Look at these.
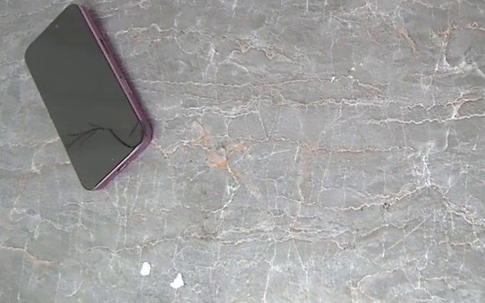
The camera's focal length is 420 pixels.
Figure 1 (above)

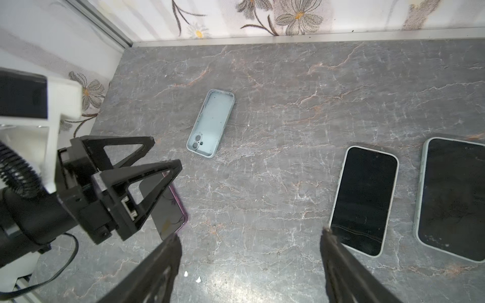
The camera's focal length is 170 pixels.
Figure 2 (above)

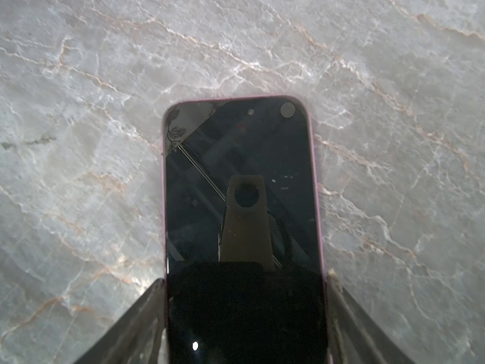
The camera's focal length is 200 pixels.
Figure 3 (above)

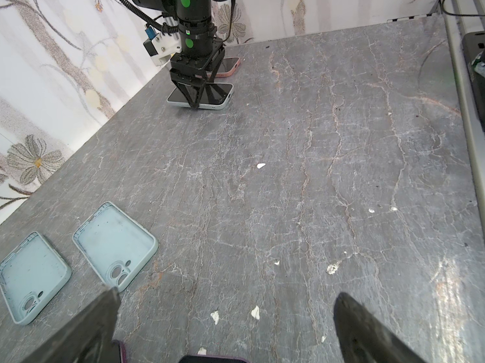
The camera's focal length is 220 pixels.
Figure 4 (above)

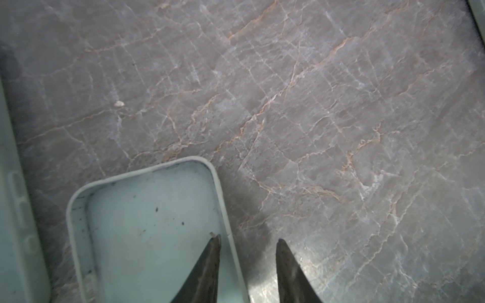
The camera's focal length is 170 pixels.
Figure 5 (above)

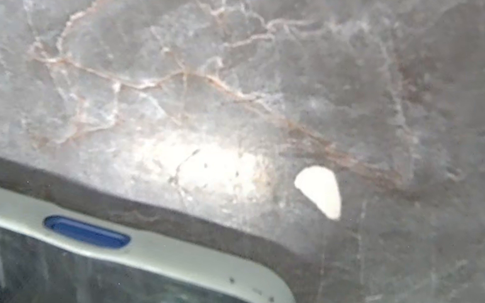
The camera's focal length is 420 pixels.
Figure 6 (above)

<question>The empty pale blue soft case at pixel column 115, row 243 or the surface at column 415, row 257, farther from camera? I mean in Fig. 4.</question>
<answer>empty pale blue soft case at pixel column 115, row 243</answer>
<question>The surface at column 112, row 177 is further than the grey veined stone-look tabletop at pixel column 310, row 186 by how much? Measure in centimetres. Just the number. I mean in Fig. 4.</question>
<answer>11.8</answer>
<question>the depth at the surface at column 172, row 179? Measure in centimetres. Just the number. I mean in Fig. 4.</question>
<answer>35.4</answer>
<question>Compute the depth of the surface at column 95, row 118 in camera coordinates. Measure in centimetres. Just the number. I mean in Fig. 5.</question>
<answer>9.7</answer>
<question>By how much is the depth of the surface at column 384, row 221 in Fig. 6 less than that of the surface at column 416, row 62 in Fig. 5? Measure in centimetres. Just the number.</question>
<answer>5.0</answer>
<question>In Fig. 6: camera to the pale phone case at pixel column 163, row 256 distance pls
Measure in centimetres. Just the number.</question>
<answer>10.2</answer>
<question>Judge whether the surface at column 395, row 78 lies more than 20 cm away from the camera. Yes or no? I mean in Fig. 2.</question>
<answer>Yes</answer>
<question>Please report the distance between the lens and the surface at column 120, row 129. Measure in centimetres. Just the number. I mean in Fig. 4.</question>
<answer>51.1</answer>
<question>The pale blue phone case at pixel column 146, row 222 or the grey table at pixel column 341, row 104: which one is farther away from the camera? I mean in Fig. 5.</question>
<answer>grey table</answer>
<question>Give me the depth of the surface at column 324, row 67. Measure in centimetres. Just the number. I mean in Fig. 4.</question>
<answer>44.1</answer>
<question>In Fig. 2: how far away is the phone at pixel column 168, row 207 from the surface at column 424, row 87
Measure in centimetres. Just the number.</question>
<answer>52.9</answer>
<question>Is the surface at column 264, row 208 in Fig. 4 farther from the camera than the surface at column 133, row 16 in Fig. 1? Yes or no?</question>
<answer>No</answer>
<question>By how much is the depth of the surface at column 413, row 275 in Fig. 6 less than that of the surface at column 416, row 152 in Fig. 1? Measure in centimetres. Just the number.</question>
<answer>16.7</answer>
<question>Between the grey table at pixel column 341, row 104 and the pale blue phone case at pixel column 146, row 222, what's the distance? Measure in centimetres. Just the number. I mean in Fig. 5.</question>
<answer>14.6</answer>
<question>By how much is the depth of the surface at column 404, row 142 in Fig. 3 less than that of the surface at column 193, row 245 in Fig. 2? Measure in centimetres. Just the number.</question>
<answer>24.0</answer>
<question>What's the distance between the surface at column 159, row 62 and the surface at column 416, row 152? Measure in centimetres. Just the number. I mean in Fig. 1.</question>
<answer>22.4</answer>
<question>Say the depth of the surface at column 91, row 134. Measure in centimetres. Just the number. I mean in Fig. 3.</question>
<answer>10.8</answer>
